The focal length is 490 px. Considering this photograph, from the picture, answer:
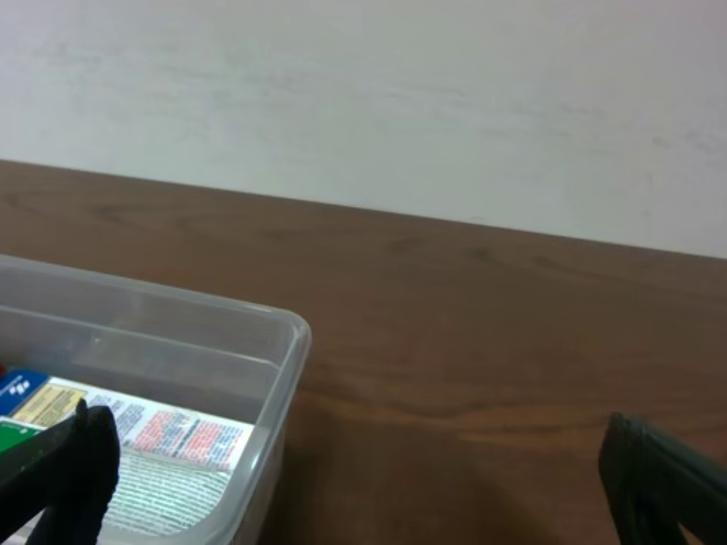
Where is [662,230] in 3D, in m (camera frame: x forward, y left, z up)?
(0.576, -0.351, 0.049)

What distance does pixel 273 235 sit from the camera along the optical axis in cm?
52.7

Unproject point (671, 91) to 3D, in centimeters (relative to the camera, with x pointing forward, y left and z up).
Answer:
(50.2, -31.6, 18.5)

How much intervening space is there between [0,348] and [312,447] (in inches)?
7.83

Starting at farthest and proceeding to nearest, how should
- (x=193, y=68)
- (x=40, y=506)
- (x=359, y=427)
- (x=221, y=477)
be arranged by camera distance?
(x=193, y=68) > (x=359, y=427) > (x=221, y=477) > (x=40, y=506)

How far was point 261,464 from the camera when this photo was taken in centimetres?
20.0

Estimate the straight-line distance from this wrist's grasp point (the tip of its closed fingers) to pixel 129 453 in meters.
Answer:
0.193

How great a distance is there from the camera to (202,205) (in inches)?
22.76

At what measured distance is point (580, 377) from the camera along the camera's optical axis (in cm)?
37.7

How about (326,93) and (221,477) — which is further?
(326,93)

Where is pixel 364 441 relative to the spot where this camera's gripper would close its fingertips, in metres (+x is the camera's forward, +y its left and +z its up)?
(0.210, -0.002, -0.070)

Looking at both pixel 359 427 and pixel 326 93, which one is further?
pixel 326 93

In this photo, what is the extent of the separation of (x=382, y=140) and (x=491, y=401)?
1.093ft

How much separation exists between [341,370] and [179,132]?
0.392 metres

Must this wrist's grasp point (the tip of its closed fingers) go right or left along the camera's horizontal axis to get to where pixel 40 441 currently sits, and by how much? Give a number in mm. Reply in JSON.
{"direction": "left", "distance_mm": 49}

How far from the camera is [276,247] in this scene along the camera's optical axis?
0.508m

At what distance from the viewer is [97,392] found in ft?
0.893

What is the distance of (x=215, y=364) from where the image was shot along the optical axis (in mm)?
276

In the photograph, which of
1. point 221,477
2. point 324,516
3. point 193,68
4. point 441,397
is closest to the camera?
point 221,477

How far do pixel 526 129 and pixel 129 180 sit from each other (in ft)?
1.592

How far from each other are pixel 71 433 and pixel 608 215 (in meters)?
0.603

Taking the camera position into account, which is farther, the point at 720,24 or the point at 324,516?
the point at 720,24

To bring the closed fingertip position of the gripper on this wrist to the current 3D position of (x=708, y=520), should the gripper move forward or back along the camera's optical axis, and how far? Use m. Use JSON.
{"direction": "back", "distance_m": 0.027}

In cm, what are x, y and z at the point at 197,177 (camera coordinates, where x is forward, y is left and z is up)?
(61.7, 20.9, 12.0)

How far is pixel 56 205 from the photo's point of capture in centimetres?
54.3

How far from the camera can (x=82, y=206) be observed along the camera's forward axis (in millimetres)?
545

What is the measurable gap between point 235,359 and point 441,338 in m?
0.188
